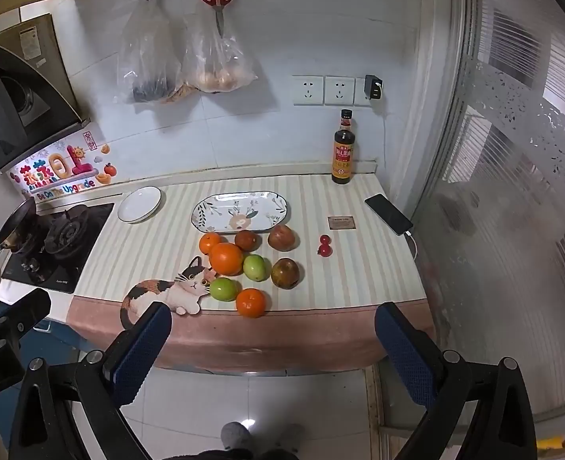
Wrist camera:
The range from the camera to point (205, 222) is 0.679 m.
The range from the camera to point (337, 380) is 1.025 m.
The 3D distance between point (163, 383) and point (337, 380) comes to 0.909 m.
Between point (163, 383) and point (376, 262), the more distant from the lens is point (163, 383).
A straight line from point (352, 316) to point (134, 295) would be 0.532 m long.
The distance between the lens and point (134, 295) is 0.533 m.
As the crow flies, point (205, 222) to point (376, 262) is 0.474 m.
